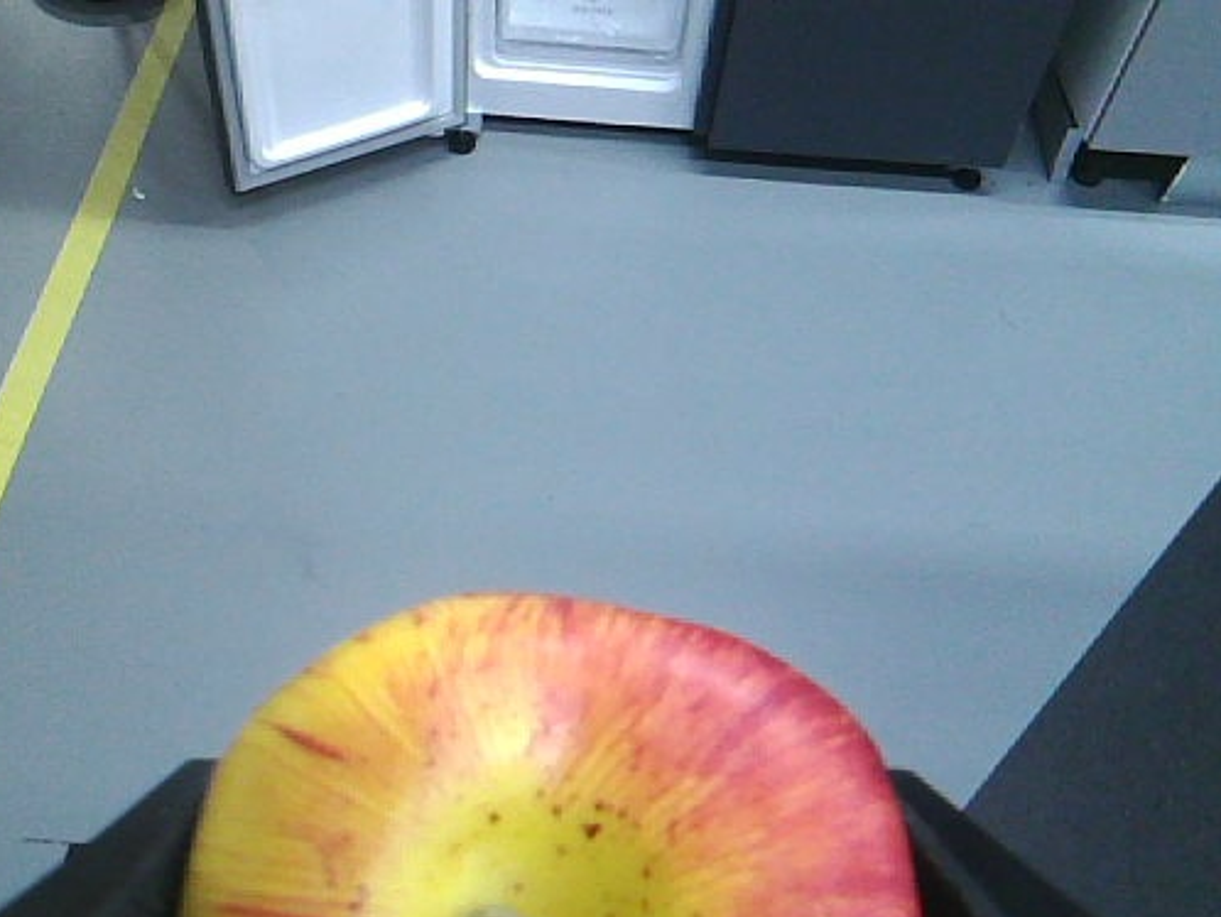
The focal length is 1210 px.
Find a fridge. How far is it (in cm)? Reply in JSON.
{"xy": [324, 84], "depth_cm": 170.2}
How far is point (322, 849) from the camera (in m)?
0.096
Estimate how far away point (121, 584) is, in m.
1.387
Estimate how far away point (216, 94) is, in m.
1.648
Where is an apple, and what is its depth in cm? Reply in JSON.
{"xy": [547, 901], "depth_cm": 9.6}
